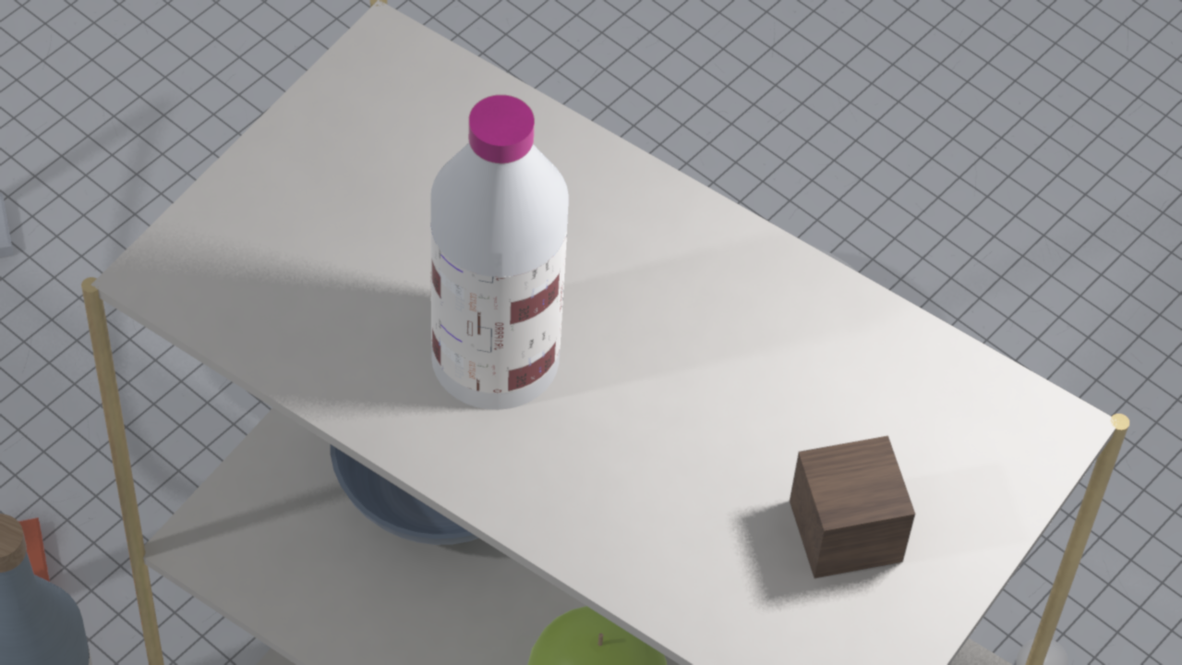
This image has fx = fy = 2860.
In this image, the depth of the cube @ (851, 506) is roughly 1.4m.
The camera is separated from the bottle @ (498, 261) by 1.3m.
In the real scene, the cube @ (851, 506) and the bottle @ (498, 261) are separated by 0.2m, point to point.
The depth of the surface at (999, 522) is 1.4m.
Of the two, the surface at (795, 63) and the surface at (378, 361), the farther is the surface at (795, 63).
The camera is separated from the surface at (538, 503) by 1.4m.
Looking through the camera, the surface at (1005, 538) is about 1.4m away.
The segment joining the surface at (1005, 538) and the surface at (538, 503) has a length of 0.2m.
